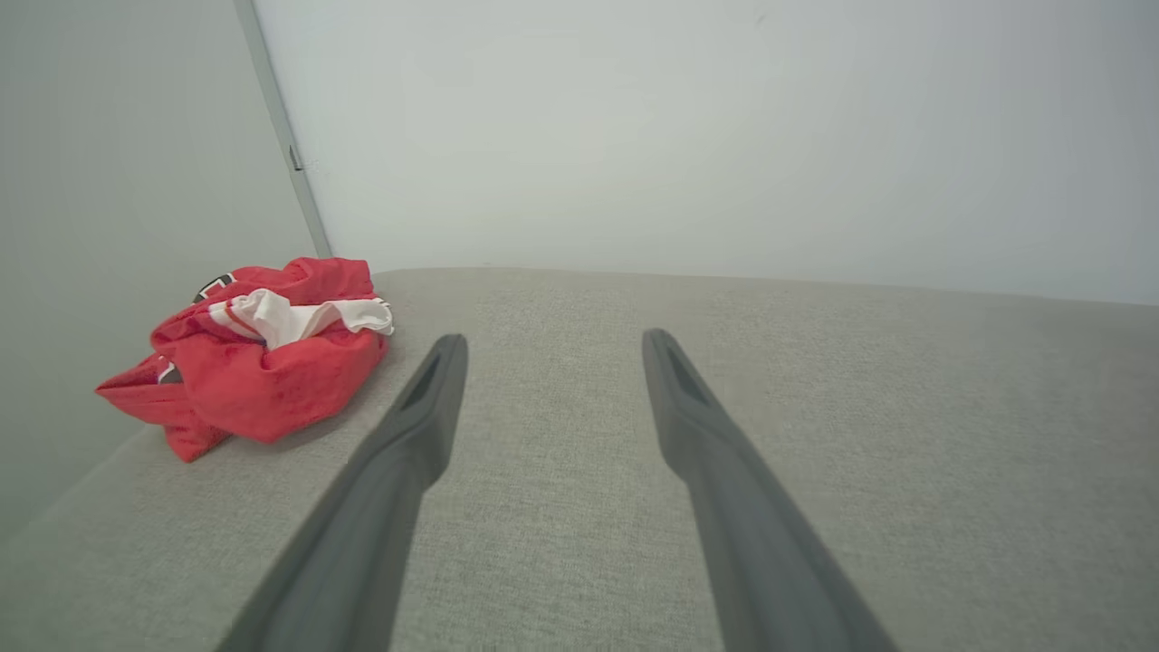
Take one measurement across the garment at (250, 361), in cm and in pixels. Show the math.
Real size ≈ 20.1 cm
Edge pixels: (143, 421), (375, 292)
Size in pixels = √((375 − 143)² + (421 − 292)²) = 265 px
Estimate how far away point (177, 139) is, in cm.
50.6
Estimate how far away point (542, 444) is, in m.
0.26
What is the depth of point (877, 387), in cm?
29.3
